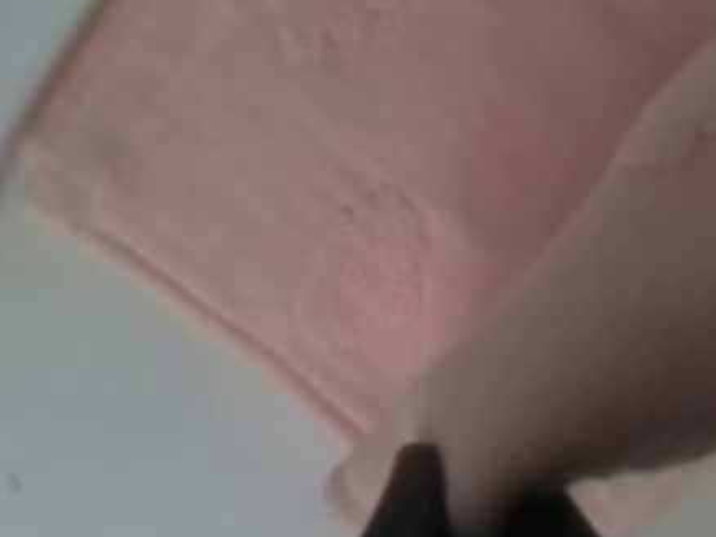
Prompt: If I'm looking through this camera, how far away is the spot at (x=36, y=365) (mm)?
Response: approx. 222 millimeters

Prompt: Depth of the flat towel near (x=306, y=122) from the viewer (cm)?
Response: approx. 20.5 centimeters

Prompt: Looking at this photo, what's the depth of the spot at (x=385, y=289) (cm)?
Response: approx. 20.6 centimeters

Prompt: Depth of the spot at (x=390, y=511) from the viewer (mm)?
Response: approx. 102 millimeters

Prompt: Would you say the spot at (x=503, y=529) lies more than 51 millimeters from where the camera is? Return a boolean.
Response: true

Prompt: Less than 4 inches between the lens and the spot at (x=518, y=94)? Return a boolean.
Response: false

